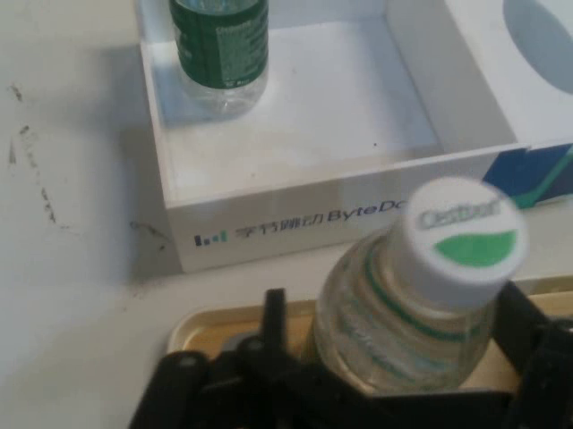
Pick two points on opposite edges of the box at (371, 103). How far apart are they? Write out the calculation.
Real size ≈ 19.5 cm
Edge pixels: (155, 137), (492, 84)
Size in pixels = √((492 - 155)² + (137 - 84)²) = 341 px
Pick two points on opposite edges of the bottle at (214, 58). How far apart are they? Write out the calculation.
Real size ≈ 5.7 cm
Edge pixels: (179, 58), (267, 58)
Size in pixels = 267 - 179 = 88 px
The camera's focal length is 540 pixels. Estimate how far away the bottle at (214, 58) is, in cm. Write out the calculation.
Distance = focal length · real size / size in pixels = 540 · 5.7 / 88 = 35.0 cm
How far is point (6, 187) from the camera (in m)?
0.359
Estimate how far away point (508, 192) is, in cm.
34.2
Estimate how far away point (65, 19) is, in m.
0.438
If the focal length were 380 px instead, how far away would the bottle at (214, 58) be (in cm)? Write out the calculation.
Distance = focal length · real size / size in pixels = 380 · 5.7 / 88 = 24.6 cm
